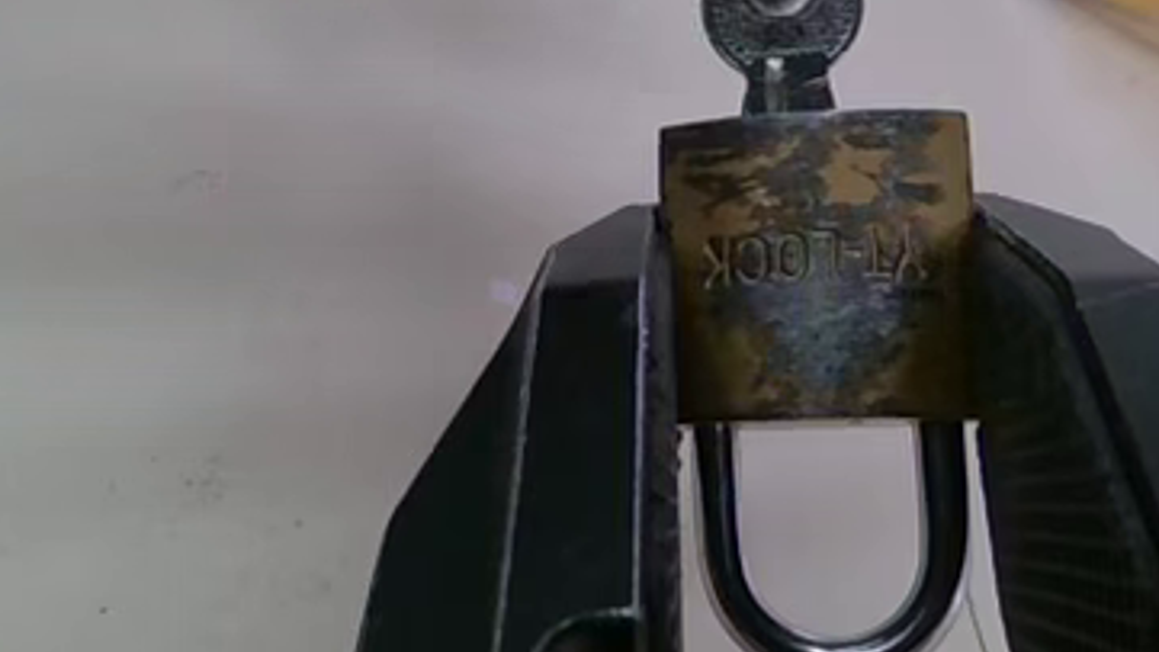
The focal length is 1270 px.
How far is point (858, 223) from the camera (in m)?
0.094
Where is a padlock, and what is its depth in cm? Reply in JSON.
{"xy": [820, 226], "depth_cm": 9.4}
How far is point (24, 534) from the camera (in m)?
0.175
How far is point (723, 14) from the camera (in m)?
0.106
